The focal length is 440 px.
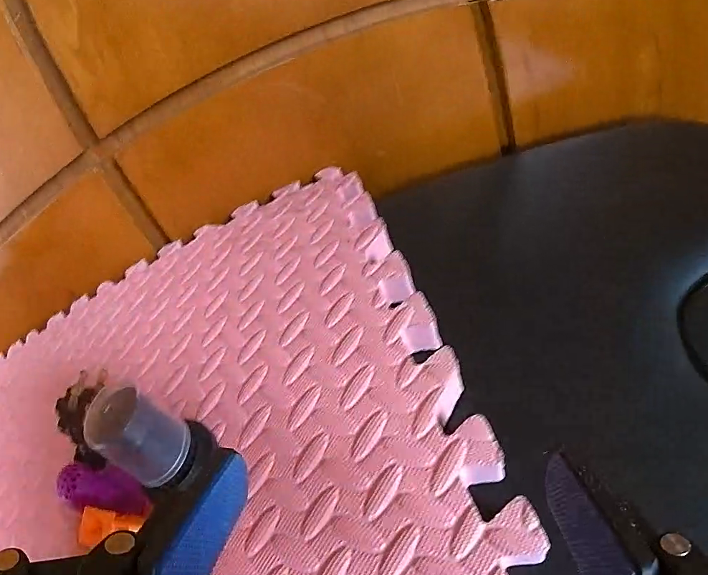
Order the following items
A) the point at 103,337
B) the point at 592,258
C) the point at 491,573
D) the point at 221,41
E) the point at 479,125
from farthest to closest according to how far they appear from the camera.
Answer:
1. the point at 479,125
2. the point at 103,337
3. the point at 221,41
4. the point at 592,258
5. the point at 491,573

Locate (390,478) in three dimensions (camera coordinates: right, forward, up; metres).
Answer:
(0.015, 0.187, -0.087)

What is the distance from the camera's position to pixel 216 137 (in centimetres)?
39.0

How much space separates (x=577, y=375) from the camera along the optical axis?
0.209 metres

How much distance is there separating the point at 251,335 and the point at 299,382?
0.063 metres

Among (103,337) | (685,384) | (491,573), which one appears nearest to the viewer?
(491,573)

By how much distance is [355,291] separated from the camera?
0.287 meters

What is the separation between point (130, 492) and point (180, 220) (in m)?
0.288

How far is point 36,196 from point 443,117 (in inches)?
17.04

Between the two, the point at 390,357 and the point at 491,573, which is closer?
the point at 491,573

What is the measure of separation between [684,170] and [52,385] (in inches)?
24.52

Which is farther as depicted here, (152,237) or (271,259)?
(152,237)

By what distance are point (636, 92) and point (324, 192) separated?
39.6 centimetres

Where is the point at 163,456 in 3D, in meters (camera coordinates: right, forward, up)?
(-0.100, 0.199, -0.083)

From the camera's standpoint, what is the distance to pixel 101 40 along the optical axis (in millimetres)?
302

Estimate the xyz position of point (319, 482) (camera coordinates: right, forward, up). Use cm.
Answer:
(-1.8, 19.7, -9.3)

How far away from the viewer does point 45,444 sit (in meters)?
0.292

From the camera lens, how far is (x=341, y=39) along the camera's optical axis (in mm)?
357

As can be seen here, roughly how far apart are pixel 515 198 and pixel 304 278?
182mm

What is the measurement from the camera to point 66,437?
11.32 inches

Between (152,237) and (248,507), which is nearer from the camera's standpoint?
(248,507)

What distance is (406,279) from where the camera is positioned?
28.4 cm

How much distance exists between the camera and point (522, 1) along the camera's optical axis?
1.134ft
